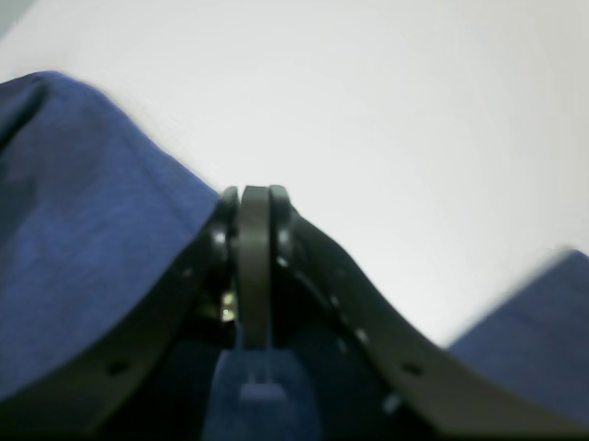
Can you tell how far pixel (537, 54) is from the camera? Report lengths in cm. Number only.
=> 23.4
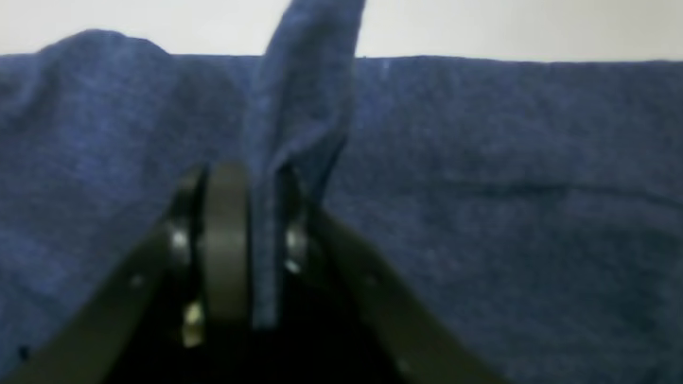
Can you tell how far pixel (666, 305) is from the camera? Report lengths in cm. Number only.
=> 14.9
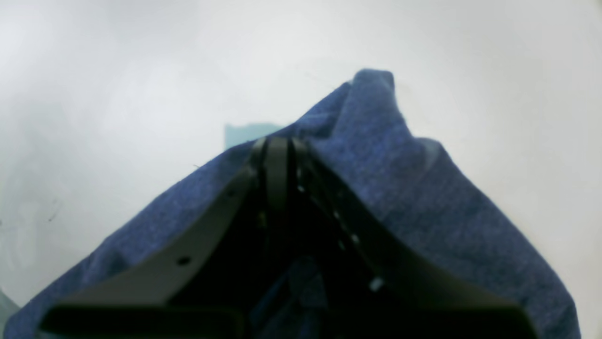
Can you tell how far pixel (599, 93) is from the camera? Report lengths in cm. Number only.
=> 9.4
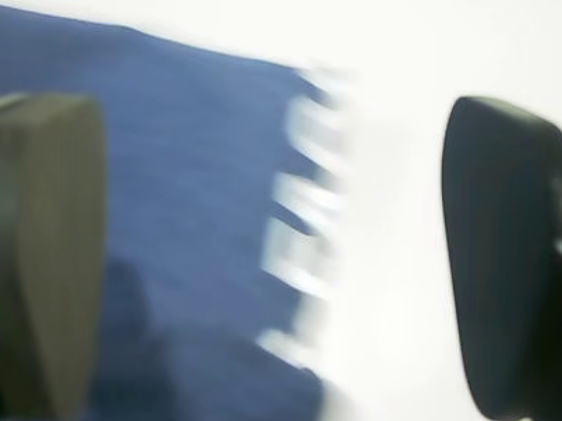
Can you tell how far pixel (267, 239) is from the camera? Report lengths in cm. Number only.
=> 25.5
